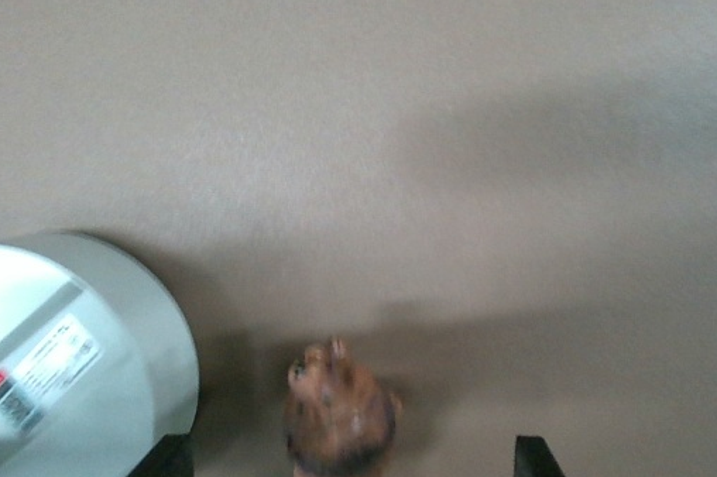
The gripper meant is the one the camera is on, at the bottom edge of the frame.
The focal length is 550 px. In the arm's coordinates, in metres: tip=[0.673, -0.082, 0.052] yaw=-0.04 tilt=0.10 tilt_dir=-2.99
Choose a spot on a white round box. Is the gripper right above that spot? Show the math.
White round box: pixel (59, 356)
Where the gripper would land: (353, 469)
Offset right in the picture ≈ -0.114 m
Offset up in the picture ≈ 0.025 m
Picture right, in the arm's axes = (cos(yaw), sin(yaw)) = (cos(-0.04), sin(-0.04)) = (0.999, -0.040)
Picture up, in the arm's axes = (-sin(yaw), cos(yaw)) = (0.040, 0.999)
Move = offset right * picture right + offset up * picture up = -0.114 * (0.999, -0.040) + 0.025 * (0.040, 0.999) = (-0.113, 0.030) m
New position = tip + move = (0.673, -0.082) + (-0.113, 0.030) = (0.560, -0.052) m
Distance to move = sqrt((-0.113)^2 + 0.030^2) = 0.117 m
Lined up (within 0.02 m)? 0.117 >= 0.02, so no
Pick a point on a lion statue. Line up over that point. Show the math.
Lion statue: pixel (339, 455)
Where the gripper would land: (353, 469)
Offset right in the picture ≈ -0.001 m
Offset up in the picture ≈ 0.011 m
Picture right, in the arm's axes = (cos(yaw), sin(yaw)) = (cos(-0.04), sin(-0.04)) = (0.999, -0.040)
Picture up, in the arm's axes = (-sin(yaw), cos(yaw)) = (0.040, 0.999)
Move = offset right * picture right + offset up * picture up = -0.001 * (0.999, -0.040) + 0.011 * (0.040, 0.999) = (-0.001, 0.011) m
New position = tip + move = (0.673, -0.082) + (-0.001, 0.011) = (0.672, -0.071) m
Distance to move = sqrt((-0.001)^2 + 0.011^2) = 0.011 m
Lined up already (within 0.02 m)? 0.011 < 0.02, so yes
